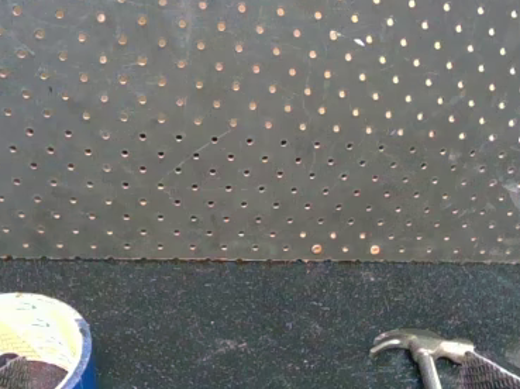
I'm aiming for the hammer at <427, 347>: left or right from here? Easy: right.
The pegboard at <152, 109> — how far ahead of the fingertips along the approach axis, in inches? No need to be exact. 10 in in the pointing direction.
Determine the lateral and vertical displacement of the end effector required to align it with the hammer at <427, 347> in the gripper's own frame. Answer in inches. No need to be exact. Go 5 in to the right and 6 in down.
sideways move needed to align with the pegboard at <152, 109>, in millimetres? It comes to 69 mm to the left.
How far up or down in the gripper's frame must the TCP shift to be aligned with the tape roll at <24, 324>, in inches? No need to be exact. It's 4 in down in the gripper's frame.
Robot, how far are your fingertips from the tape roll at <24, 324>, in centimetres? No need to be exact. About 20 cm from the tape roll at <24, 324>.
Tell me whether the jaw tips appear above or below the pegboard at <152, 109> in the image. In the image, the jaw tips are below the pegboard at <152, 109>.
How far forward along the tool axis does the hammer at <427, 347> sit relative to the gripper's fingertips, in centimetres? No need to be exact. About 16 cm along the axis.
